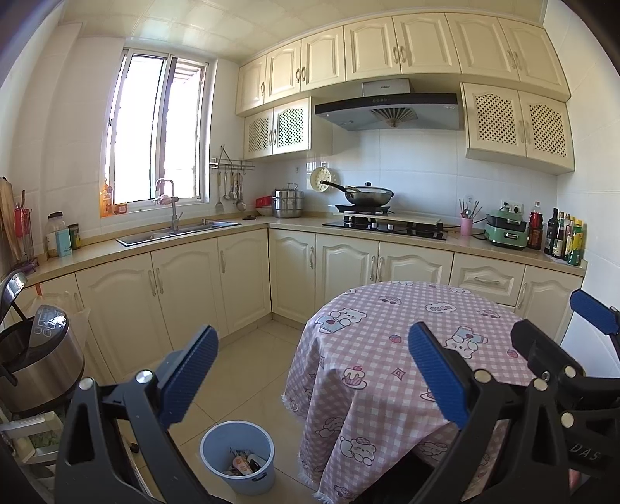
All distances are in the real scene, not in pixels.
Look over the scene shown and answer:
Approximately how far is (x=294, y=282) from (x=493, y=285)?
125.7cm

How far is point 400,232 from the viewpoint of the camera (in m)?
1.278

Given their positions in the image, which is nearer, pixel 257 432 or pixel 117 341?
pixel 257 432

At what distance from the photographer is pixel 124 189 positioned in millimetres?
1297

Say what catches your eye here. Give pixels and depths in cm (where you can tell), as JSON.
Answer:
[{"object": "wok", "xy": [368, 194], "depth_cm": 143.6}, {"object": "sink", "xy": [178, 232]}, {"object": "blue bin", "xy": [237, 463]}]

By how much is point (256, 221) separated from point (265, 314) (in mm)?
712

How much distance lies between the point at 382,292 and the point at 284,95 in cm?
165.3

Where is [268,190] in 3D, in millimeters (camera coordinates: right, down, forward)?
(-449, -694, 2343)

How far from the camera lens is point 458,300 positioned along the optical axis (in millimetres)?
608

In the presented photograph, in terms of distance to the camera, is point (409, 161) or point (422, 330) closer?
point (422, 330)

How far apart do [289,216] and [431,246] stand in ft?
3.991

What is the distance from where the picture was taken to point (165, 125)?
4.600 ft

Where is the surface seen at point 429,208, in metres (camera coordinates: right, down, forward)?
(0.843, -0.362, 1.537)

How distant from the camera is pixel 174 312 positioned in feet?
3.743

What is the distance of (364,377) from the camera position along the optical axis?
1.158ft

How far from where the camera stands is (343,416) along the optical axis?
0.435 m

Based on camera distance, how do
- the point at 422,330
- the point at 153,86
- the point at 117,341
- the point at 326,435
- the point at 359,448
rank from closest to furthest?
the point at 422,330, the point at 359,448, the point at 326,435, the point at 117,341, the point at 153,86

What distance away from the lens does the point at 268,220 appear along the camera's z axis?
5.887 ft
